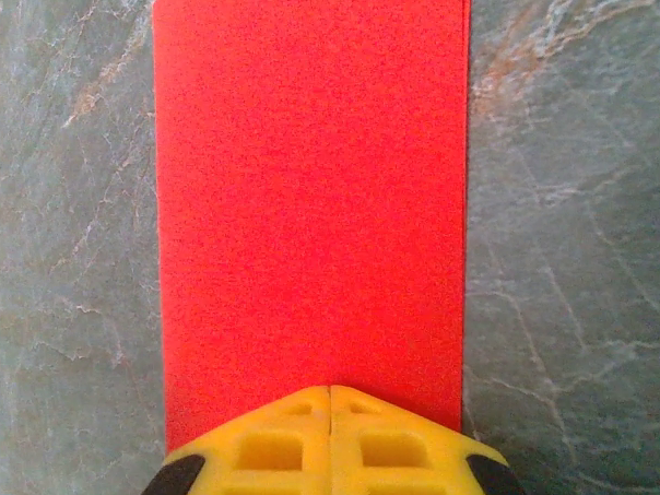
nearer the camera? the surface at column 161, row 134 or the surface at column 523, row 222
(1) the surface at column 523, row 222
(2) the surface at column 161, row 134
1
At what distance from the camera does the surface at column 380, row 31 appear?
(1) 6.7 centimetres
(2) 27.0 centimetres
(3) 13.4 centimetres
1
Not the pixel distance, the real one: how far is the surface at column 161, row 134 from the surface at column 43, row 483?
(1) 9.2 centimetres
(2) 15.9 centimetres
2
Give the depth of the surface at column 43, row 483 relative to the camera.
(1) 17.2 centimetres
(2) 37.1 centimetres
1
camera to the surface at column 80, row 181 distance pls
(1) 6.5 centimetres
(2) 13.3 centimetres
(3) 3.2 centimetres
2
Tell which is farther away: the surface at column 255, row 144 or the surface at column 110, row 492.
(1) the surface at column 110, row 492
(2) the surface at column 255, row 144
1
